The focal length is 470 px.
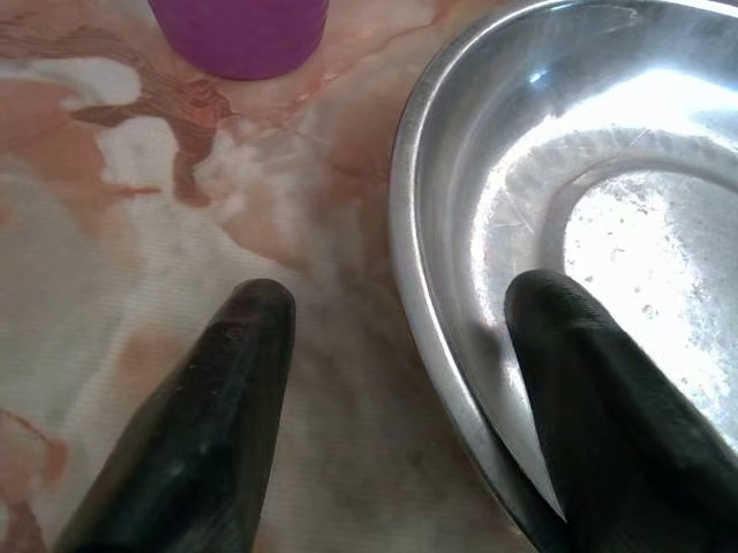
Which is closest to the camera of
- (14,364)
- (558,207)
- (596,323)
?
(596,323)

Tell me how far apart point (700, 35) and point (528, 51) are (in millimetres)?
58

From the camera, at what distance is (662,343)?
12.2 centimetres

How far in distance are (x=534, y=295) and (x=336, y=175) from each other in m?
0.072

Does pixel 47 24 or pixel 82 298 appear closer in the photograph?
pixel 82 298

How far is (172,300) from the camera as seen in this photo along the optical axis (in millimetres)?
114

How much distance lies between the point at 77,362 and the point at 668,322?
14.8cm

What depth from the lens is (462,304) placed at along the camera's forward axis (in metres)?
0.113

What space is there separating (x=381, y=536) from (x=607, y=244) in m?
0.097

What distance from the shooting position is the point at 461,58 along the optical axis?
120 mm

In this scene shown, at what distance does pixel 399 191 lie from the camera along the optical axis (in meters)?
0.099

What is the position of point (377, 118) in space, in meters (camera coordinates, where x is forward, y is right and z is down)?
(0.148, 0.001, -0.051)

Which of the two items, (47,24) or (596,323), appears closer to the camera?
(596,323)

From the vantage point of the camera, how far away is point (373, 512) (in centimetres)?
9.8

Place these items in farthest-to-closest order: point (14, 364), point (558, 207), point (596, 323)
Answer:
point (558, 207)
point (14, 364)
point (596, 323)

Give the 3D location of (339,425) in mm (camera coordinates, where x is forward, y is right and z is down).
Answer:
(105, -8, 33)

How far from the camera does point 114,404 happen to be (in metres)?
0.103

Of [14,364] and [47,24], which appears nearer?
[14,364]

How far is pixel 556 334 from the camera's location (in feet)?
0.254

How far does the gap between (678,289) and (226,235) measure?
12.5 cm

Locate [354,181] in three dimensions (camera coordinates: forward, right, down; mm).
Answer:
(137, -6, -28)

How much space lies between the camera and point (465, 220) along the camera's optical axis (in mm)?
124

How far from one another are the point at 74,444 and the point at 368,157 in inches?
4.11
